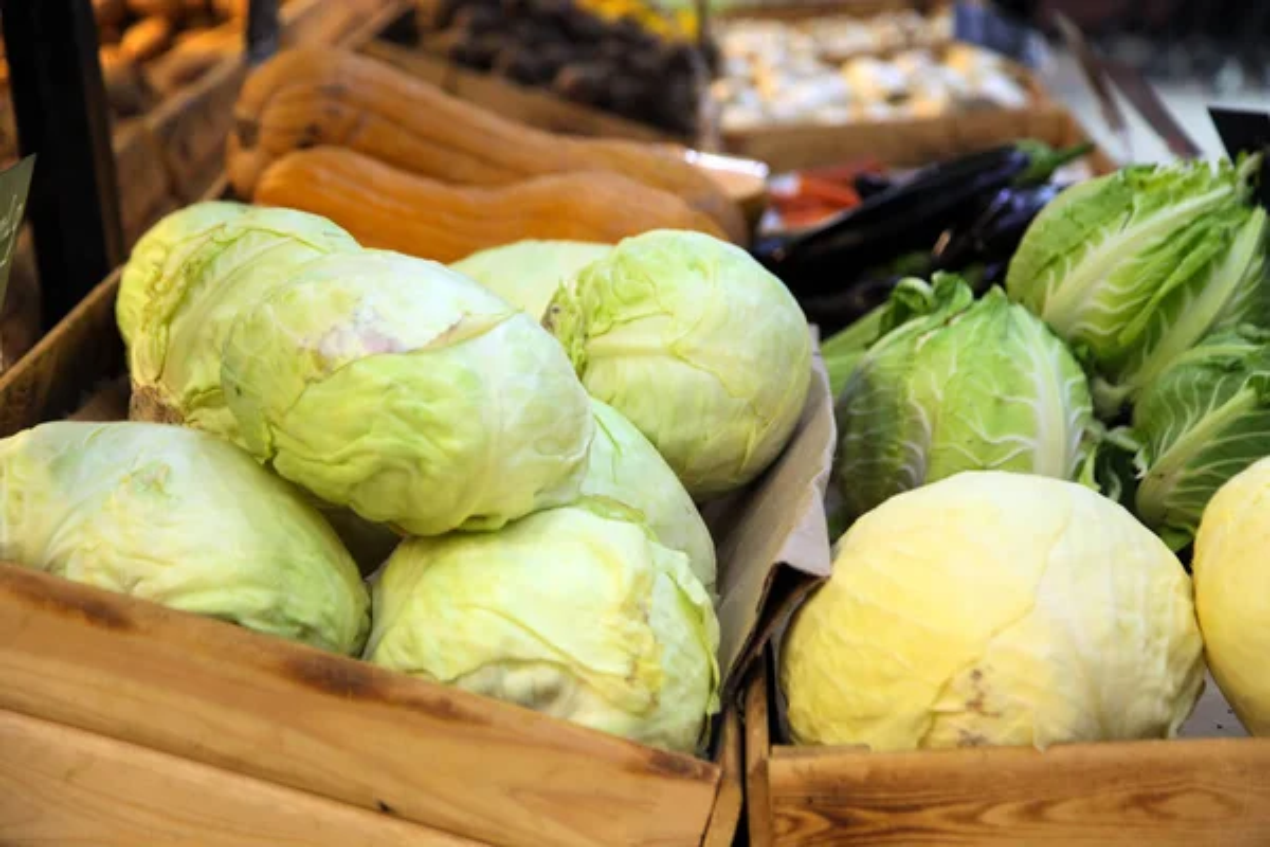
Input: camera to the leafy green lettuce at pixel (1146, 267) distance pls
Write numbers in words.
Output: one thousand two hundred sixty millimetres
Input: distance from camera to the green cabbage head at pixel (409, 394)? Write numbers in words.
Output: nine hundred thirty-five millimetres
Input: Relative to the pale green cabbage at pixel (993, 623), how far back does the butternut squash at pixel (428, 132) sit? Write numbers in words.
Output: six hundred seventy-six millimetres
